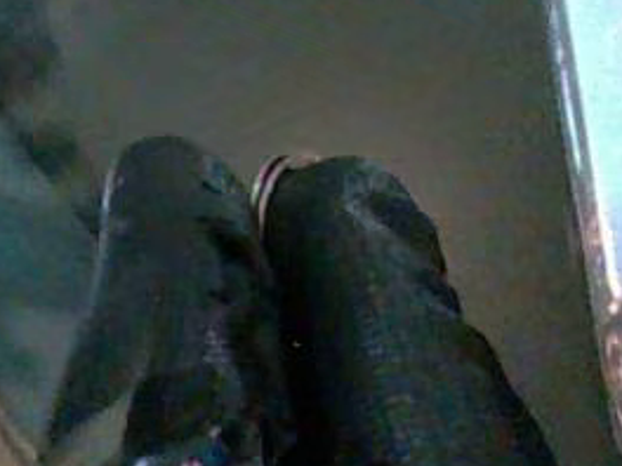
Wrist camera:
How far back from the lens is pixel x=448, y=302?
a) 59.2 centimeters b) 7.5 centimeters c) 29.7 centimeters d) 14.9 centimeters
b)
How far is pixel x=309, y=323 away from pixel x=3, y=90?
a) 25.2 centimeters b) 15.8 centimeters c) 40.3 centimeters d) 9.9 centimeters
b)
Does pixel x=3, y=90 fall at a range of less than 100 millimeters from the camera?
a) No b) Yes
a)
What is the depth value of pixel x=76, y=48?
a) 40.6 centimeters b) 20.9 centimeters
b)
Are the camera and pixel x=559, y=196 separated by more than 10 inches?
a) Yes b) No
b)
